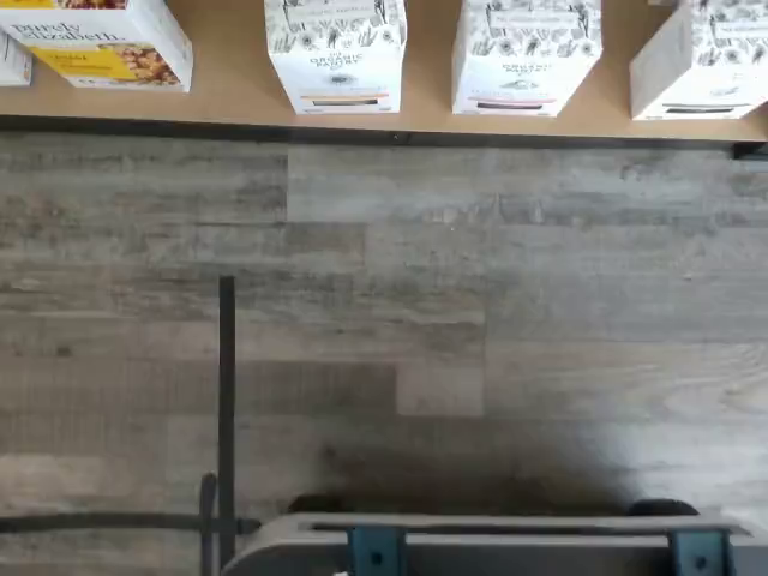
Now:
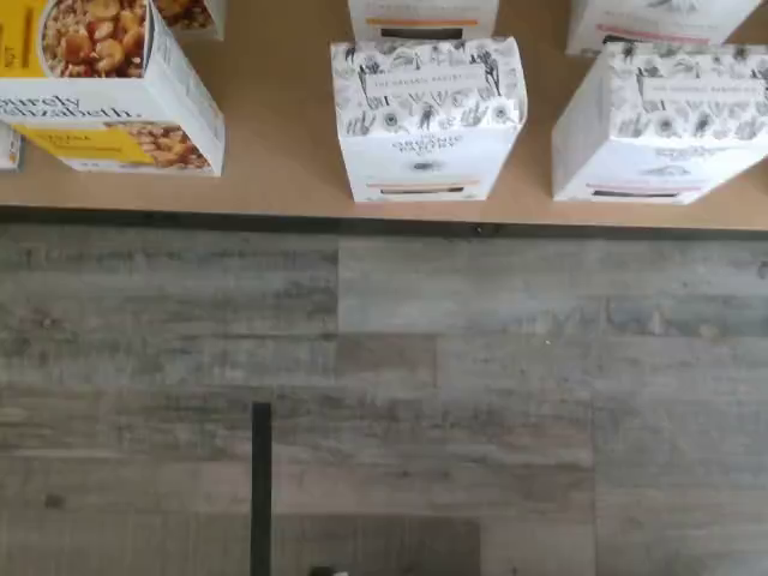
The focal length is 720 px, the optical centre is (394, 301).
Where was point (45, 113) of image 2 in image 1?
[53, 36]
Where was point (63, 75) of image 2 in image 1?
[67, 6]
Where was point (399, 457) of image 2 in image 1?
[334, 318]
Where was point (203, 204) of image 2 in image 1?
[176, 114]
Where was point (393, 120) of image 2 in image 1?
[308, 41]
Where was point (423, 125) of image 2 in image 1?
[330, 45]
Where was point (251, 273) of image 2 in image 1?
[217, 173]
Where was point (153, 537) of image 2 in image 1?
[142, 378]
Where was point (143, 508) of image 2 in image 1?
[135, 356]
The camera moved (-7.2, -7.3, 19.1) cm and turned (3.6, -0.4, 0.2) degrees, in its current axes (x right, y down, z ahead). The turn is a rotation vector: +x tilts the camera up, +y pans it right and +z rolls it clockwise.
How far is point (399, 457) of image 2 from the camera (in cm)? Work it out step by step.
Same point in image 1: (334, 318)
Lens distortion: small
Corrected for the turn = (334, 318) rotated by (-3.6, 0.4, -0.2) degrees = (339, 364)
Disparity in y = 364 - 457 = -93 px
Pixels from centre = 364 - 301 = 63 px
Depth = (focal length * move down - pixels from centre * move ahead) / disparity = (720 * (-7.3) - 63 * 19.1) / (-93) = (-5256 - 1203.3) / (-93) = -6459.3 / (-93) = 69.5 cm
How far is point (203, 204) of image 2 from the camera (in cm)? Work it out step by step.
Same point in image 1: (176, 114)
Lens distortion: small
Corrected for the turn = (176, 114) rotated by (-3.6, 0.4, -0.2) degrees = (184, 163)
Disparity in y = 163 - 204 = -41 px
Pixels from centre = 163 - 301 = -138 px
Depth = (focal length * move down - pixels from centre * move ahead) / disparity = (720 * (-7.3) - (-138) * 19.1) / (-41) = (-5256 - (-2635.8)) / (-41) = -2620.2 / (-41) = 63.9 cm
